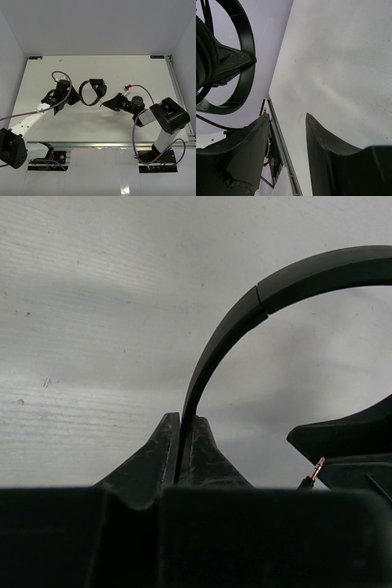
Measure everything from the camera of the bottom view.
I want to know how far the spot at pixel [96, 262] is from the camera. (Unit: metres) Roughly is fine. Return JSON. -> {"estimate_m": 0.25}
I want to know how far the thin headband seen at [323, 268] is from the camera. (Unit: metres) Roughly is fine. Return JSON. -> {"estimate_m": 0.10}
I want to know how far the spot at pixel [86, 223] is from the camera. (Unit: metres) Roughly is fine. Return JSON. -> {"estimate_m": 0.24}
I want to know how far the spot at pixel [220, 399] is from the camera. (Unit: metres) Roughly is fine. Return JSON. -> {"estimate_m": 0.34}
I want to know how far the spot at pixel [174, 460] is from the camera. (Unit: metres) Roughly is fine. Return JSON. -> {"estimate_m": 0.10}
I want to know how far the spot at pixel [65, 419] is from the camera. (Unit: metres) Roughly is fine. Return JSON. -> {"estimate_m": 0.26}
